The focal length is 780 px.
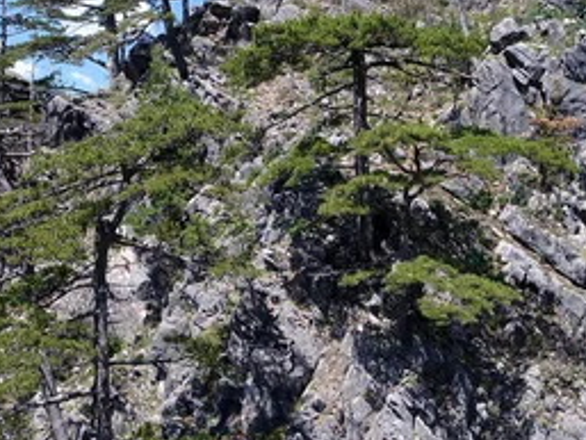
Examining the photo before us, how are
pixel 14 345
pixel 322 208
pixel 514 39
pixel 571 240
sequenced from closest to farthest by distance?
pixel 14 345 < pixel 322 208 < pixel 571 240 < pixel 514 39

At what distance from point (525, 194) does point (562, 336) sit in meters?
4.58

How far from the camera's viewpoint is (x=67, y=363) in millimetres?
18377

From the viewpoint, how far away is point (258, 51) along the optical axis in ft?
65.6

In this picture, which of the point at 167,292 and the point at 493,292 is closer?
the point at 493,292

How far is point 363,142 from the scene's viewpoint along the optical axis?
18.5m

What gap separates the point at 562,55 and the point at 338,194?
1155 cm

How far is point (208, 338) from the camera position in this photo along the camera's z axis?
20.7m

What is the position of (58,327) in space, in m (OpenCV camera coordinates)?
(-5.29, 2.41, 16.90)

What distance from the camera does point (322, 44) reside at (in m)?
19.9

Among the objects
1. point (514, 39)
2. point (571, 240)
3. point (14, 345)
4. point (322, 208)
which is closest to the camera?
point (14, 345)

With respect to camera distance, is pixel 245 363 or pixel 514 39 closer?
pixel 245 363

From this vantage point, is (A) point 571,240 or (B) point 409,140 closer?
(B) point 409,140

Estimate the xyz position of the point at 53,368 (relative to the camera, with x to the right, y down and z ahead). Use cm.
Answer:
(-652, 403, 2034)

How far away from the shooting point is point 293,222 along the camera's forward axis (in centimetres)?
2223

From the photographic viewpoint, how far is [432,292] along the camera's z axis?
19.6 meters

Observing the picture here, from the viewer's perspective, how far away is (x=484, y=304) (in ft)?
57.4

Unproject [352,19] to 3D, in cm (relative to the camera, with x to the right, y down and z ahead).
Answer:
(138, -489, 1966)

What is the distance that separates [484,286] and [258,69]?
794 cm

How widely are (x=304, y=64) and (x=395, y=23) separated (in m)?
2.62

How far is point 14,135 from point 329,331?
19.0 meters

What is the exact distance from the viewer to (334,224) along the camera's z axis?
853 inches

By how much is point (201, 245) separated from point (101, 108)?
1874 centimetres
